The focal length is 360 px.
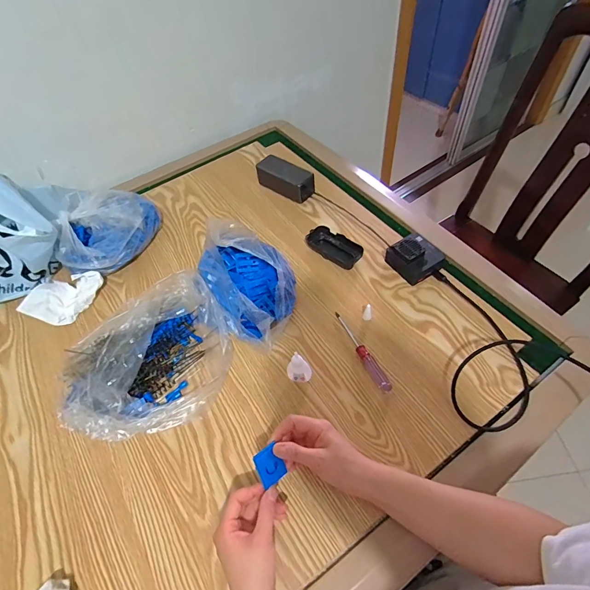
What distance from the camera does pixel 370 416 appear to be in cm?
50.9

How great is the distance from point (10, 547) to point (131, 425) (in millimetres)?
203

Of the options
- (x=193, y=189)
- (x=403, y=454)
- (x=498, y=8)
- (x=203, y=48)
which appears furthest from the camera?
(x=498, y=8)

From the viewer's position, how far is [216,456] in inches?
19.41

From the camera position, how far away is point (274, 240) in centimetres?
72.5

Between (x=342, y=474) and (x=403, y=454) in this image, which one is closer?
(x=342, y=474)

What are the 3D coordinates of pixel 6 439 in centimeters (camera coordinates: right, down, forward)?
(-42.5, 21.3, 53.3)

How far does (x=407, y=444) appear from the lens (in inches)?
19.04

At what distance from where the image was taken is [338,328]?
0.59m

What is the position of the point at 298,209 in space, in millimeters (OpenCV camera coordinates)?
(7, -182, 765)

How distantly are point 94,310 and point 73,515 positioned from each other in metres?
0.33

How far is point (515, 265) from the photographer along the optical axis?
1086 millimetres

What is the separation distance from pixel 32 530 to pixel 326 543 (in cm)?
37.3

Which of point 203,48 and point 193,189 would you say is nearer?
point 193,189

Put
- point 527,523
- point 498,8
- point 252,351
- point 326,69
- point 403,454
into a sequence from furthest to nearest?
1. point 498,8
2. point 326,69
3. point 252,351
4. point 403,454
5. point 527,523

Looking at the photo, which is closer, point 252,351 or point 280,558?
point 280,558

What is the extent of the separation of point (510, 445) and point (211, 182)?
2.560 ft

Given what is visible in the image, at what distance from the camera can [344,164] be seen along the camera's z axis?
0.84 metres

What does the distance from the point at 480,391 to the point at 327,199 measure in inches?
18.35

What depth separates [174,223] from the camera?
77.4cm

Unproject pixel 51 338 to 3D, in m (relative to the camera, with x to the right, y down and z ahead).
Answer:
(-0.422, 0.075, 0.626)

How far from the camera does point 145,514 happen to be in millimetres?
461

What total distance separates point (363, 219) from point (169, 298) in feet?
1.28
